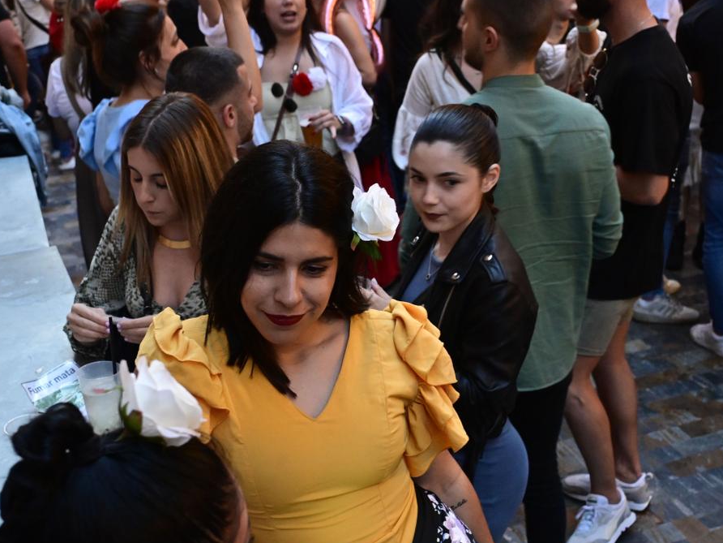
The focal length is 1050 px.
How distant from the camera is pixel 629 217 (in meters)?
3.69

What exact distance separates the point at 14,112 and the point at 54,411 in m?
5.17

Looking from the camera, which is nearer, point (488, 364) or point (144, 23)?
point (488, 364)

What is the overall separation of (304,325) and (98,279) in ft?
3.74

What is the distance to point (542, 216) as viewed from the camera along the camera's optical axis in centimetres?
315

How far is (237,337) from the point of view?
2.04m

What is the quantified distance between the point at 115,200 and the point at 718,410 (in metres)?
2.77

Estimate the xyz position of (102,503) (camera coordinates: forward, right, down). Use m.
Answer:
(1.27, -0.32, 0.28)

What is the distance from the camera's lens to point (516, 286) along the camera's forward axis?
8.34ft

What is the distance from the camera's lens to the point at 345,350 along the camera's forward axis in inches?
81.1

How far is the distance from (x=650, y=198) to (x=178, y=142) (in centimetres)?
175

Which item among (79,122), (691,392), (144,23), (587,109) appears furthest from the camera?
(79,122)

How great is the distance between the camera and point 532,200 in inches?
123

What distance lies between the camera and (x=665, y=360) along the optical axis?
16.9 feet

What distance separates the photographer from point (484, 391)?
247 centimetres

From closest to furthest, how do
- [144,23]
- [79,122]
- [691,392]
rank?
1. [144,23]
2. [691,392]
3. [79,122]

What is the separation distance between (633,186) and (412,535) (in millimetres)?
2012

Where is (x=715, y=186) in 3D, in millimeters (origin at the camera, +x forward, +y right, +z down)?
(5109, 1717, -409)

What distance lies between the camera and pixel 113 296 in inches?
116

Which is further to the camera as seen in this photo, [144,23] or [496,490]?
[144,23]

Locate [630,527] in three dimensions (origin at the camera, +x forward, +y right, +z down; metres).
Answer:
(3.86, 1.01, 0.96)

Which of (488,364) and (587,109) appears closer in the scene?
(488,364)

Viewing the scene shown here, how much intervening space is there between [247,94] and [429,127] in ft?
3.82
